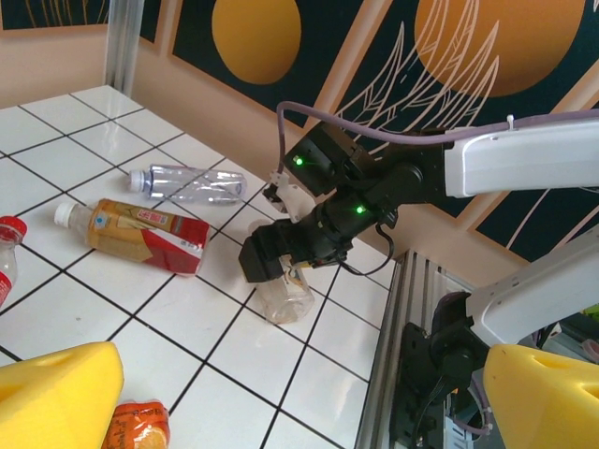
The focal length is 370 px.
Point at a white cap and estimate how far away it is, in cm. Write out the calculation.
Pixel: (65, 208)
Edges: (59, 224), (67, 203)
Apparent size = sqrt((67 - 59)^2 + (224 - 203)^2) = 22 px
Real size ≈ 2.7 cm
Depth = focal length * real size / apparent size = 370 * 2.7 / 22 = 45.4 cm
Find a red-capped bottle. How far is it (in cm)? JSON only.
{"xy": [13, 228], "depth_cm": 40.2}
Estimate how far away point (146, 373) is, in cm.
39.0
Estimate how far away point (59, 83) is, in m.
0.678
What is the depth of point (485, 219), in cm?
70.4
